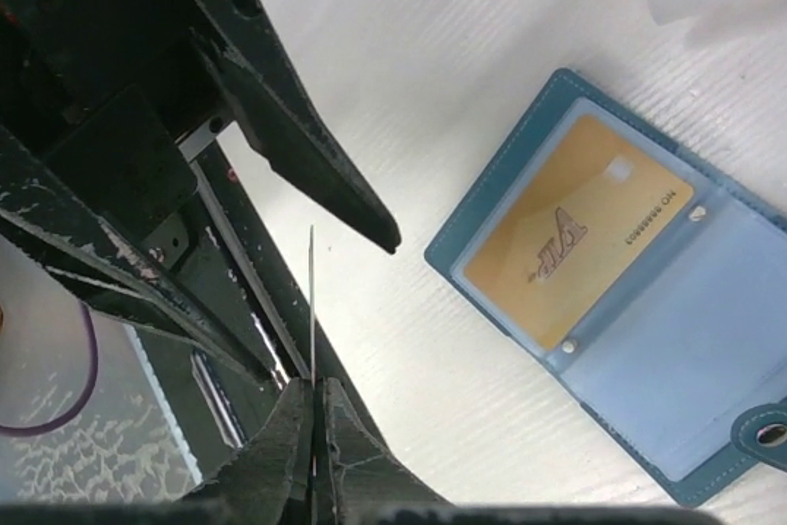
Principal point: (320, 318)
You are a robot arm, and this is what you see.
- What are the camera-frame x, y, z coordinates of the gold card, in m? The axes are x right, y down, z forward.
= 0.113, -0.048, 0.253
